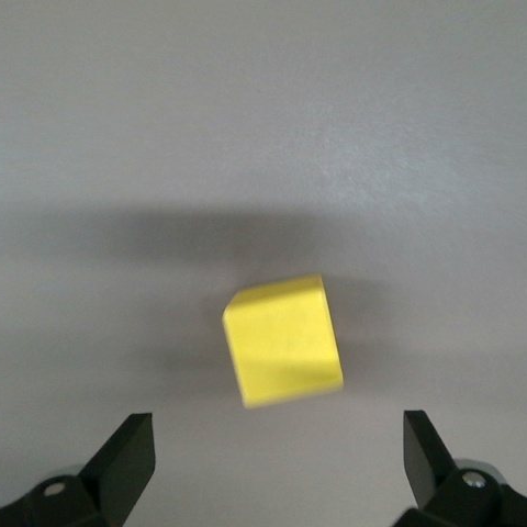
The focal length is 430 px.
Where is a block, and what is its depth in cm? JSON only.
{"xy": [283, 339], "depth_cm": 19.2}
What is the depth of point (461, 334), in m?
0.238
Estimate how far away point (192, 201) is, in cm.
22.6
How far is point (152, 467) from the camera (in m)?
0.147
